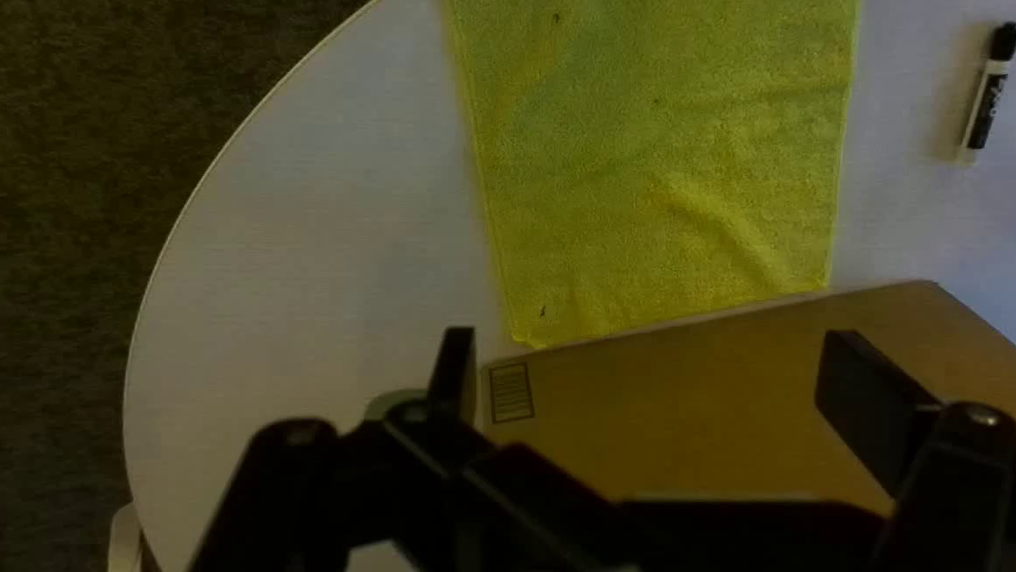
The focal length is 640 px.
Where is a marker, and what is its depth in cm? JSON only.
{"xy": [1005, 38], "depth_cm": 51.8}
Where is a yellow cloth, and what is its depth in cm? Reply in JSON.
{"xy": [655, 52], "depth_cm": 50.1}
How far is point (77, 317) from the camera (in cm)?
144.1
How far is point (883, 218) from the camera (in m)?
0.600
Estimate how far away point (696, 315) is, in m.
0.639
